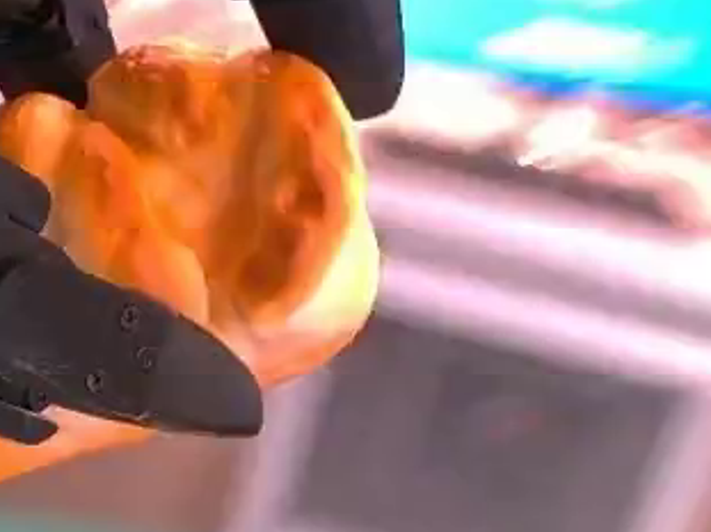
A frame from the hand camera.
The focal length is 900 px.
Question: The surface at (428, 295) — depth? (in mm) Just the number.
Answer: 1001

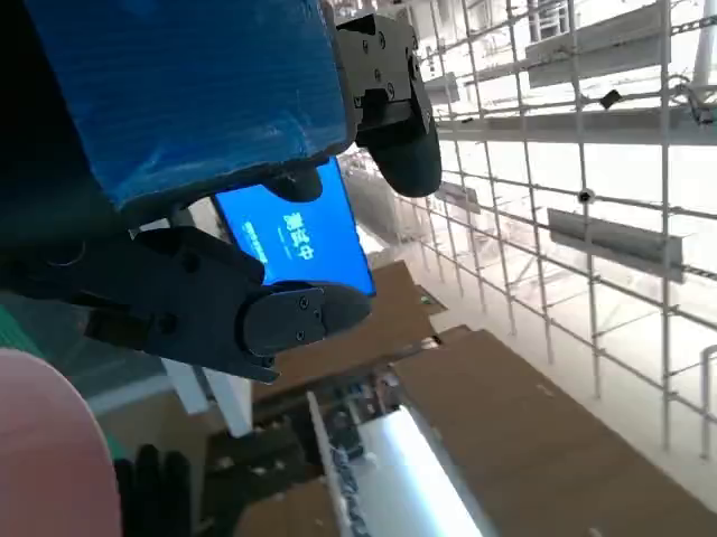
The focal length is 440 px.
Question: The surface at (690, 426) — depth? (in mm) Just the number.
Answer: 2580

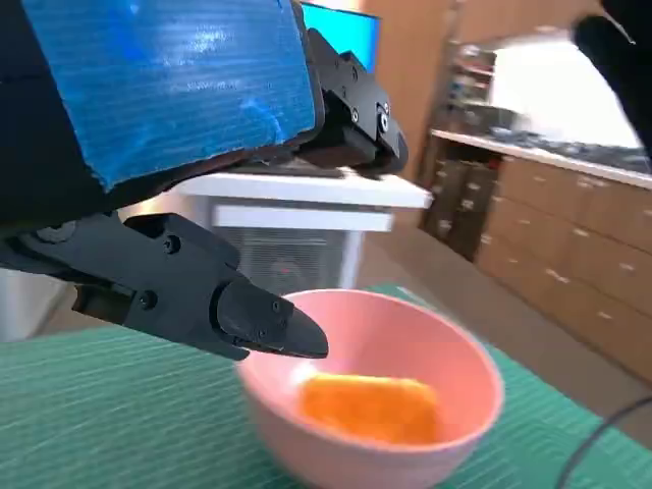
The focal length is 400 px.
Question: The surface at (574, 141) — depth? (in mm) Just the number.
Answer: 2418

